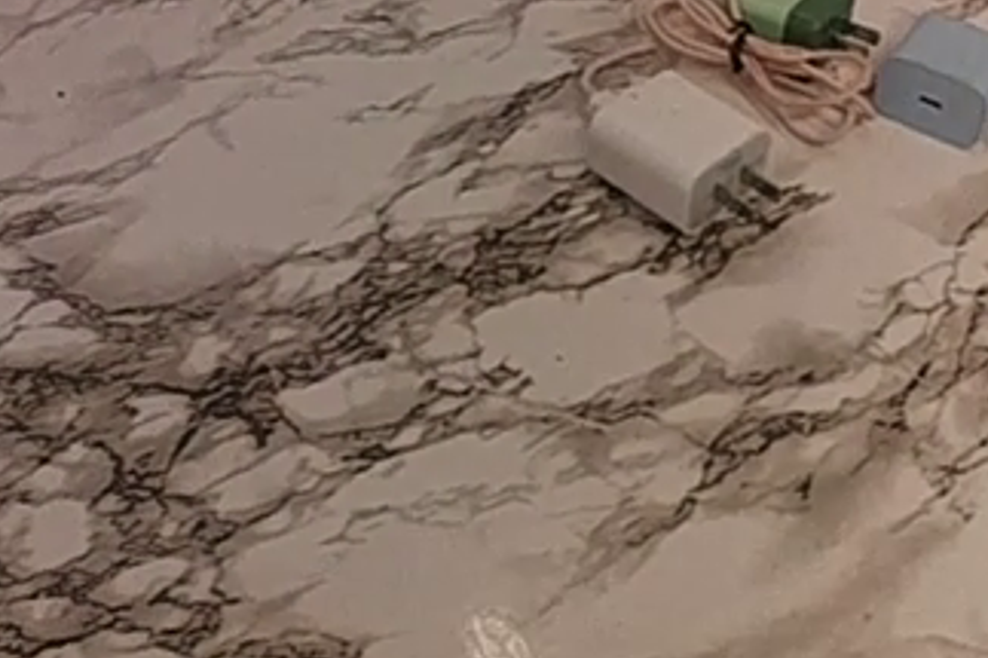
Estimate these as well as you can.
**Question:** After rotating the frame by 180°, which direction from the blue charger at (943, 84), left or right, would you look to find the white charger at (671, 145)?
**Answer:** right

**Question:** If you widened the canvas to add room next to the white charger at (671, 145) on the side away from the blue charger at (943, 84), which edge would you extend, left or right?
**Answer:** left

